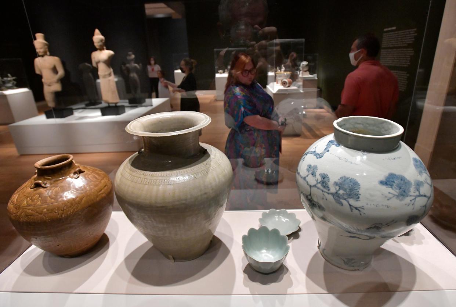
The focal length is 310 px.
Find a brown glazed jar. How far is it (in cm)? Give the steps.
Position in the image: (62, 206)
Edge pixels: (14, 226), (111, 185)
Span in the image = √((111 − 14)² + (226 − 185)²) = 105 px
Real span ≈ 27.8 cm
Depth = focal length × real span / span in the image = 310 × 27.8 / 105 = 82.1 cm
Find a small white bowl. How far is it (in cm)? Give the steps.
Position in the image: (265, 249)
Edge pixels: (247, 232), (281, 264)
Span in the image = √((281 − 247)² + (264 − 232)²) = 47 px
Real span ≈ 13.4 cm
Depth = focal length × real span / span in the image = 310 × 13.4 / 47 = 88.4 cm
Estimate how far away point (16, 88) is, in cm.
120.3
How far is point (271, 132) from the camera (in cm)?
119.5
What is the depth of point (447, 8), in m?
1.037
